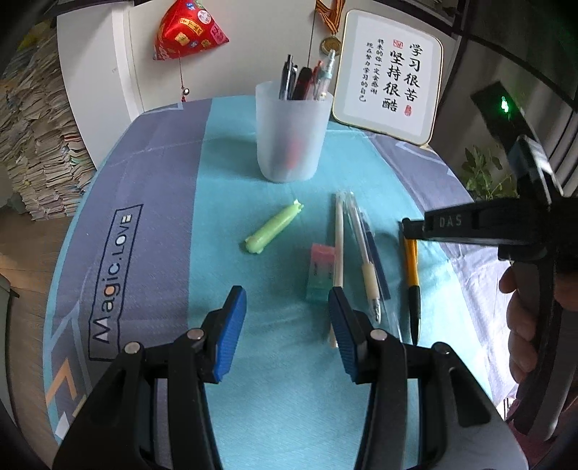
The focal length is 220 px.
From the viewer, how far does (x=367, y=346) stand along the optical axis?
7.4 cm

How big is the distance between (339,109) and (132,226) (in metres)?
0.343

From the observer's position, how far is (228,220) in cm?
19.7

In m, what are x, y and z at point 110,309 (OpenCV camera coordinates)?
(-0.150, 0.061, 0.131)

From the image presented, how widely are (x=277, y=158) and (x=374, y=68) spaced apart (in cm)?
26.5

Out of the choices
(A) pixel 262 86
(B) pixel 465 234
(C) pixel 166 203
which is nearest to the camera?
(B) pixel 465 234

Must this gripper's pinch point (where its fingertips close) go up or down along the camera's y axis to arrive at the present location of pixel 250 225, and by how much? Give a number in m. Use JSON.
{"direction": "up", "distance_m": 0.044}

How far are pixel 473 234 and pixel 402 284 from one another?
0.104 m

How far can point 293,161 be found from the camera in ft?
0.698

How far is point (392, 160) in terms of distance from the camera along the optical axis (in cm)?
28.7

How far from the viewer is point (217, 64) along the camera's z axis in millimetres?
452

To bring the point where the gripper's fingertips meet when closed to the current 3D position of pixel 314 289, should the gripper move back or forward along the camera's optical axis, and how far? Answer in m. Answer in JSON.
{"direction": "forward", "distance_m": 0.028}

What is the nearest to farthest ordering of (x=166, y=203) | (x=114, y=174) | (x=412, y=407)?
(x=412, y=407) → (x=166, y=203) → (x=114, y=174)

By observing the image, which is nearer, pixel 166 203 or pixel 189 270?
pixel 189 270

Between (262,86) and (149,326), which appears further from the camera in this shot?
(262,86)

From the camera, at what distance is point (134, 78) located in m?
0.402

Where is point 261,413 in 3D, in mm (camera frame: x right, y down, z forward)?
(-19, 115, 110)

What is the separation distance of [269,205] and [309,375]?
0.502ft

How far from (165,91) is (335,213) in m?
0.639

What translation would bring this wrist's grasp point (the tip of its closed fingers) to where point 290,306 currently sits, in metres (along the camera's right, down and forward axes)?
(0.000, 0.016, 0.026)

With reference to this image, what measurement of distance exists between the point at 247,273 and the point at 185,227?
77mm

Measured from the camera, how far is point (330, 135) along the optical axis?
0.994 feet

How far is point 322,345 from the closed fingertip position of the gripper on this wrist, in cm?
4.9

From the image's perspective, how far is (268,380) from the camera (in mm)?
124

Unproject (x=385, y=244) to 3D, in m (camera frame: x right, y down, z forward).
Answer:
(0.091, 0.008, 0.197)

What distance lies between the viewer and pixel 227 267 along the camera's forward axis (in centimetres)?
17.0

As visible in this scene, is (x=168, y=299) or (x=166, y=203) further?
(x=166, y=203)
